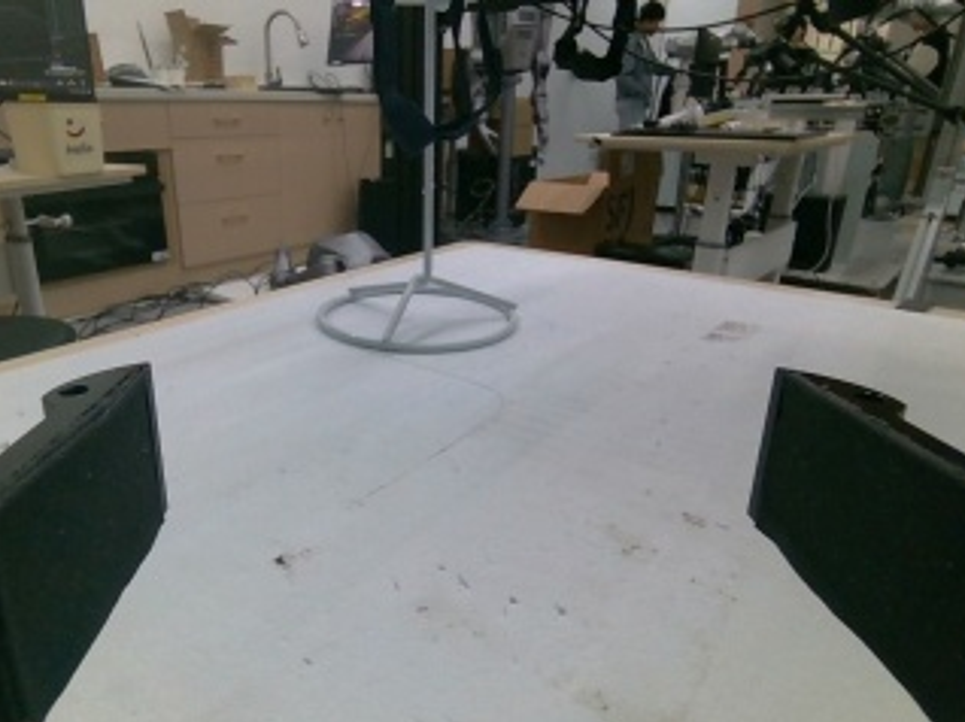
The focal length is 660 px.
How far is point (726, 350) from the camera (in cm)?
40.1
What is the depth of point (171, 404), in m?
0.33
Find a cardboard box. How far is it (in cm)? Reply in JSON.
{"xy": [562, 204], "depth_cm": 222.9}
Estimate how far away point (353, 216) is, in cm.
352.1
